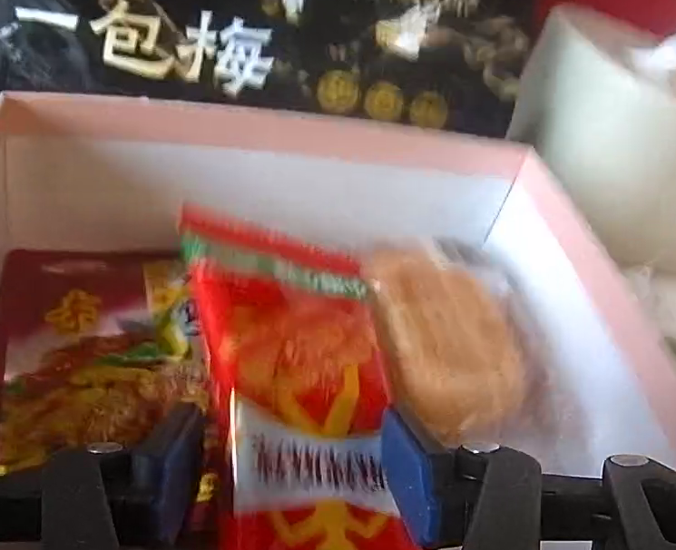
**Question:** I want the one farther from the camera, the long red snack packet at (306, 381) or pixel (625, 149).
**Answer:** pixel (625, 149)

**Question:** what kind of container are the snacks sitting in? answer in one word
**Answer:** box

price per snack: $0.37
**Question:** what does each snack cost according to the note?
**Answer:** each snack costs $0.37.

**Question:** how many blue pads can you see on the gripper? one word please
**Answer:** two

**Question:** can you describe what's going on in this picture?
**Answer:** a gripper with blue pads is reaching towards some packaged food in an open pink box with a white inside. there's a maroon packet, a bright red one and a tan, rounded item in clear wrap. behind the box is a black surface with large white chinese characters, and a pale rounded object stands off to the right.

